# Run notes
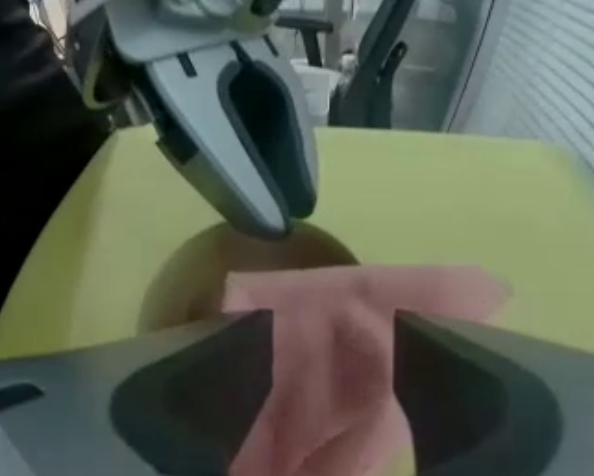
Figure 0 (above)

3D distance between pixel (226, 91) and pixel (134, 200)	7.3 inches
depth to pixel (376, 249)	8.8 inches
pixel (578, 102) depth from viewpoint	9.8 inches
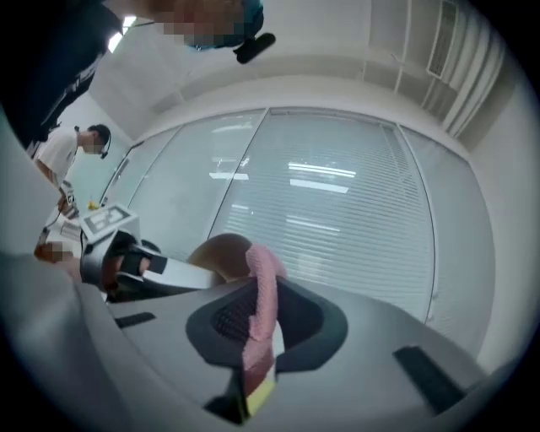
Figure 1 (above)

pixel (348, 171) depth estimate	22.8 inches
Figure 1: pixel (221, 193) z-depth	25.6 inches
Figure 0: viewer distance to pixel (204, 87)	4.4 inches
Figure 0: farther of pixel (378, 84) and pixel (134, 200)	pixel (378, 84)
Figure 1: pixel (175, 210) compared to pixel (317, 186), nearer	pixel (317, 186)
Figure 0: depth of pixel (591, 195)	9.3 inches
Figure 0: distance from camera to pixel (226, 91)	4.8 inches
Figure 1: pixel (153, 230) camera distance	25.9 inches
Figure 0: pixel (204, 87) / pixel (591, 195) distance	16.8 inches
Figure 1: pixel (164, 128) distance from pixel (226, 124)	55.4 inches
